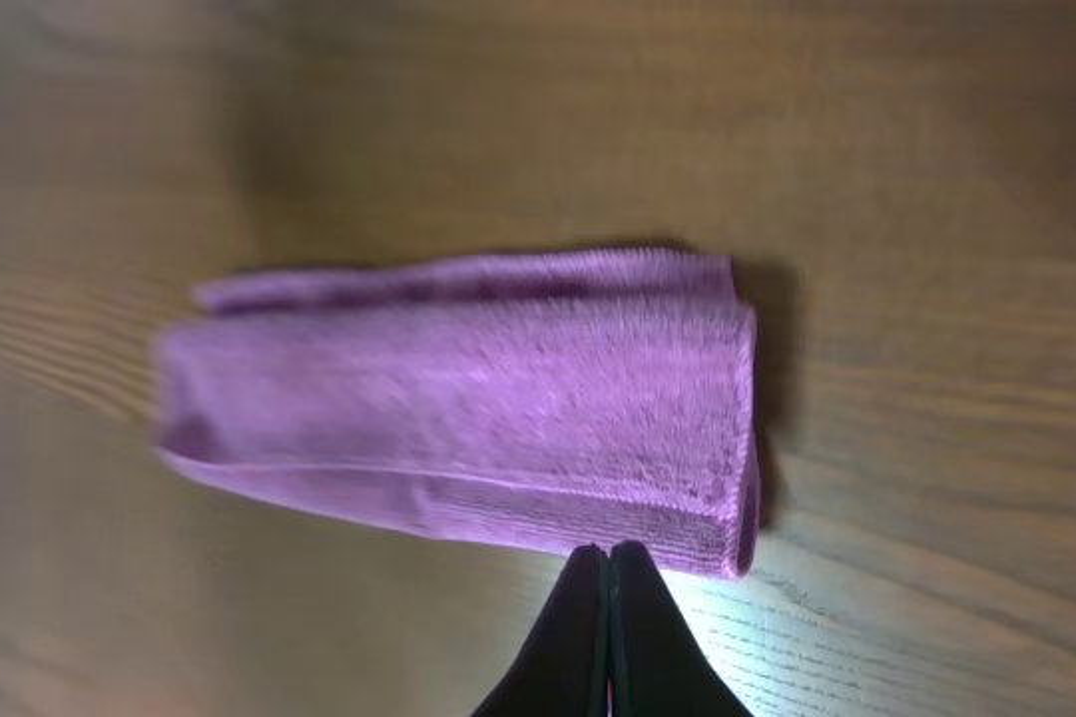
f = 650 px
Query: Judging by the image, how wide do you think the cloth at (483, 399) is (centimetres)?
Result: approximately 12.0 cm
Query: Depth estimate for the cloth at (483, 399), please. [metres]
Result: approximately 0.261 m
